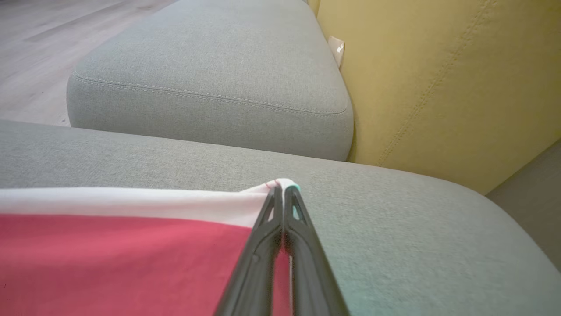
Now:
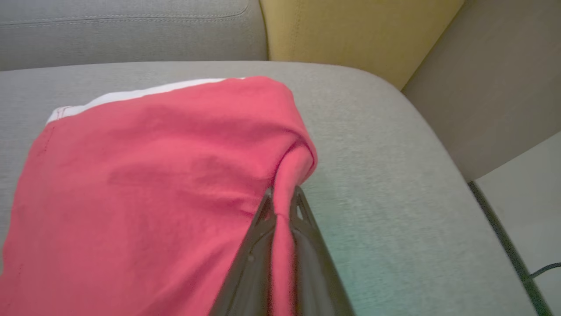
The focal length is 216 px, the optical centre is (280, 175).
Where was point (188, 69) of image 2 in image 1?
[324, 172]
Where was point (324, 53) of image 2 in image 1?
[422, 160]
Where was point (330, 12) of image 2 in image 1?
[440, 130]
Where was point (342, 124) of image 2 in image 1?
[495, 266]
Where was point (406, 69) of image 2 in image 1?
[496, 184]
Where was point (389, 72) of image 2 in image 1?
[479, 185]
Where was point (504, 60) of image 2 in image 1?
out of view
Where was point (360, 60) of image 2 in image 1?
[454, 172]
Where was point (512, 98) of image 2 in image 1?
out of view
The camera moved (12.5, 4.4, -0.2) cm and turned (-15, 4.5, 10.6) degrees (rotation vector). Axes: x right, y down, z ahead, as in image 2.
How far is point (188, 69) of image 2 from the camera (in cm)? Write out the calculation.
Same point in image 1: (324, 172)
Lens distortion: small
Corrected for the turn = (324, 172) rotated by (15, -4.5, -10.6) degrees = (301, 108)
Parallax in x = 301 - 188 = 113 px
Pixels from centre = 301 - 280 = 21 px
Depth = (focal length * move right - pixels from centre * move ahead) / parallax = (216 * 12.5 - 21 * (-0.2)) / 113 = (2700 - (-4.2)) / 113 = 2704.2 / 113 = 23.9 cm
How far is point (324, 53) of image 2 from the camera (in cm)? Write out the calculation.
Same point in image 1: (422, 160)
Lens distortion: small
Corrected for the turn = (422, 160) rotated by (15, -4.5, -10.6) degrees = (397, 78)
Parallax in x = 397 - 324 = 73 px
Pixels from centre = 397 - 280 = 117 px
Depth = (focal length * move right - pixels from centre * move ahead) / parallax = (216 * 12.5 - 117 * (-0.2)) / 73 = (2700 - (-23.4)) / 73 = 2723.4 / 73 = 37.3 cm
